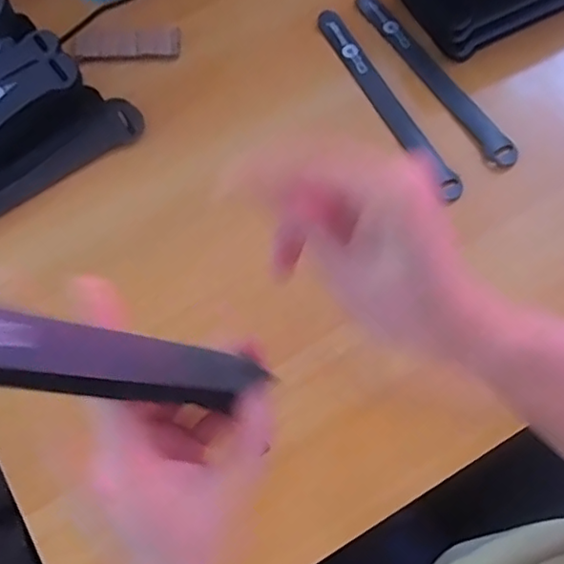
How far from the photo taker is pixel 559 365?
291 millimetres

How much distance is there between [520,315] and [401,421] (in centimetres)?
13.5

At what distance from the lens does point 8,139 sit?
1.544 feet

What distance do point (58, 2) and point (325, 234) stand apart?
476mm

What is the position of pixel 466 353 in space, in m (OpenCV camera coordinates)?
(0.085, 0.033, 0.260)

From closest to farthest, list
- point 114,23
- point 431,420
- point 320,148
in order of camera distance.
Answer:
point 320,148 < point 431,420 < point 114,23

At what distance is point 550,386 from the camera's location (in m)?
0.291

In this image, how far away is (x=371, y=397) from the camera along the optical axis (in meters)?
0.391

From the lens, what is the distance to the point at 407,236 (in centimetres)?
23.6

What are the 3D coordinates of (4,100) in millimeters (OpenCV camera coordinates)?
(-209, -136, 464)

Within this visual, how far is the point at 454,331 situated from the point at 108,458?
6.10 inches

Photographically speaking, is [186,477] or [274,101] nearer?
[186,477]

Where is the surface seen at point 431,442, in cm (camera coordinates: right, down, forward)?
(10.1, 10.8, 37.7)

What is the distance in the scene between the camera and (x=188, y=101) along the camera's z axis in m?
0.518

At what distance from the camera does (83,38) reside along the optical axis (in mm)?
547

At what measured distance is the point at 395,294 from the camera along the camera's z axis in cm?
23.5

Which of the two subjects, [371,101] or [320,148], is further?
[371,101]

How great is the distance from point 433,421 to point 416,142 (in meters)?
0.223

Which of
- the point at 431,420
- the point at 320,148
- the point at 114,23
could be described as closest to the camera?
the point at 320,148

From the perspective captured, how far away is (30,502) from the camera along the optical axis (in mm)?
380

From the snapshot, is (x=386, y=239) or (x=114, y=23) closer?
(x=386, y=239)

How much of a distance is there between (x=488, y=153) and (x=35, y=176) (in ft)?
1.169

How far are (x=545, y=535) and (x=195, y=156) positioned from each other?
15.49 inches
